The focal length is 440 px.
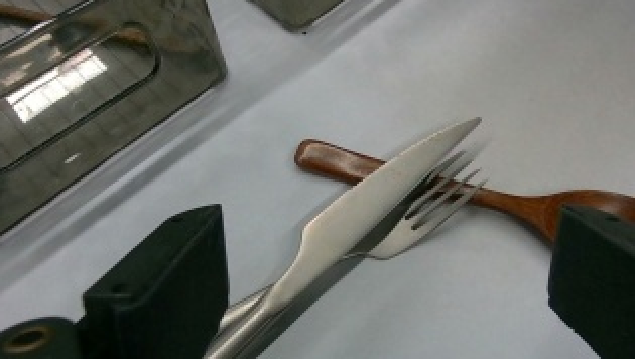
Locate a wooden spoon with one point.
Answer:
[609, 206]

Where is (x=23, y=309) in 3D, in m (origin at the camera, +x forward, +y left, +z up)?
(0.193, 0.124, -0.055)

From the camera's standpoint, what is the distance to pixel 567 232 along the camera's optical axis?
84mm

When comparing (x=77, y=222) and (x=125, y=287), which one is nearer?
(x=125, y=287)

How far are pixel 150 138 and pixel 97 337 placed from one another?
0.179m

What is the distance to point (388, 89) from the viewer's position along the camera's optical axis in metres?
0.237

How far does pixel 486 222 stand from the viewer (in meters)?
0.198

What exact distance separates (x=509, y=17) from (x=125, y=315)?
0.269 m

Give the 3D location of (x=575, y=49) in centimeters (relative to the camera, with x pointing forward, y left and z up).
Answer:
(24.4, -15.0, 7.6)

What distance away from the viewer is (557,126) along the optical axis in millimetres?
221

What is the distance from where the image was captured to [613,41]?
9.69 inches

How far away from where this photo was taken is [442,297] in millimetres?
184

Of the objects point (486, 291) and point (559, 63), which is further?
point (559, 63)

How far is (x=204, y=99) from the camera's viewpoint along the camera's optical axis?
0.240 m

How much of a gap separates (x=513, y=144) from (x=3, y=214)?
0.239m

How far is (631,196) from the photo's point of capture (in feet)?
0.656

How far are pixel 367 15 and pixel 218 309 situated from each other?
8.60 inches

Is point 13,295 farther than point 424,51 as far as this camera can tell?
No
